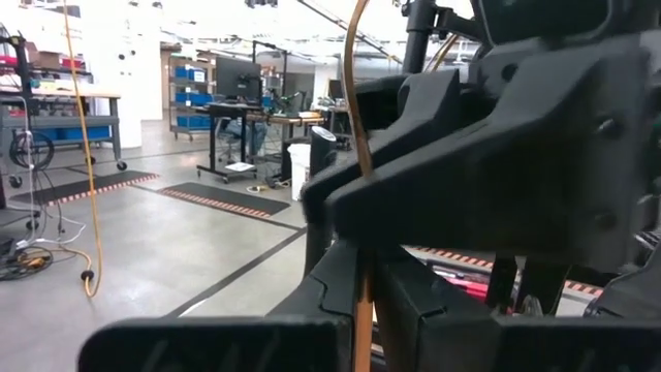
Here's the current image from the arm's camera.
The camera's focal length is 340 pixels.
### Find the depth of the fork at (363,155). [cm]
9.5 centimeters

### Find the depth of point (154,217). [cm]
296.4 centimeters

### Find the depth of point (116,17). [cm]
488.4 centimeters

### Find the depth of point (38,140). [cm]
264.6 centimeters

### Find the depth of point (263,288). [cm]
209.1 centimeters

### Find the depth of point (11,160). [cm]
266.0 centimeters

